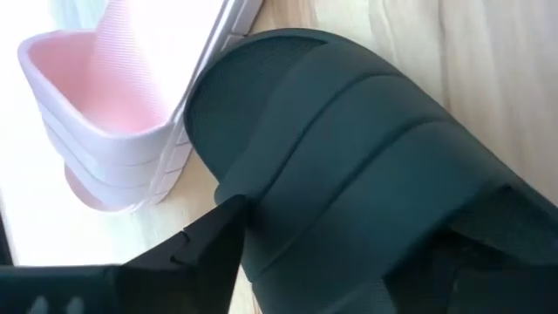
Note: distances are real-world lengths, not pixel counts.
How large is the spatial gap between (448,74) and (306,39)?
2.27 inches

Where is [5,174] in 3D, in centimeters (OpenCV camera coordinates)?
(-38.6, 2.1, 39.1)

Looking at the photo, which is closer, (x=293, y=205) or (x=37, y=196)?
(x=293, y=205)

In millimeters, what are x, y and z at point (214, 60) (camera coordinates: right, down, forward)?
(-34, -49, 141)

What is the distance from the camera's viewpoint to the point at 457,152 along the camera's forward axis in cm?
7.5

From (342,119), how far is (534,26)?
0.241 ft

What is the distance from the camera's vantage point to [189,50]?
146mm

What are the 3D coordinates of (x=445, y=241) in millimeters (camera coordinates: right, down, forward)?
(40, 20, 68)

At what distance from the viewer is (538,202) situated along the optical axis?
0.085 m

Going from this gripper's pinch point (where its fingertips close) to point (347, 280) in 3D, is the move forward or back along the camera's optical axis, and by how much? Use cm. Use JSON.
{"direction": "back", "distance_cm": 2.5}

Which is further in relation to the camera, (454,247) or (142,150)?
(142,150)

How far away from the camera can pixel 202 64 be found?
146 millimetres

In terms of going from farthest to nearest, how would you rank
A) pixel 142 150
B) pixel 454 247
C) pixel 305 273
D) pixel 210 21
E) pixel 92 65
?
pixel 92 65 > pixel 142 150 > pixel 210 21 > pixel 305 273 > pixel 454 247

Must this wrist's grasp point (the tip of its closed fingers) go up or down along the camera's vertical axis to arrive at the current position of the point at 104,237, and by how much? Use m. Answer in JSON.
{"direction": "down", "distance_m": 0.058}

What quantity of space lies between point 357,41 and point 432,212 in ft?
0.280

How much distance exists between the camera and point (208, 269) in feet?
0.218

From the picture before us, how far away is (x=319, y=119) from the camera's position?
0.095m

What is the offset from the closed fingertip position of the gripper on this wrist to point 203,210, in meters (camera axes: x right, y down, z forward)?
(-0.064, 0.016, 0.085)

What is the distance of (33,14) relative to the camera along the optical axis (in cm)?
27.9

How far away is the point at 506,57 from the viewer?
99 millimetres

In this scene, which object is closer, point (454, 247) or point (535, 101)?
point (454, 247)

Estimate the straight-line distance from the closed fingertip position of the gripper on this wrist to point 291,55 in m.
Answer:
0.065

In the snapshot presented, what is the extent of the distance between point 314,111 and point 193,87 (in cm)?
8.0

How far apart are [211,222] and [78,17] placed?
0.265m

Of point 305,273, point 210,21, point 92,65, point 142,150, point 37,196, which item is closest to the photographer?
point 305,273

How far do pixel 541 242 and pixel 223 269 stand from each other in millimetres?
95

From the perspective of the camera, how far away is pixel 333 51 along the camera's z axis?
0.104 meters
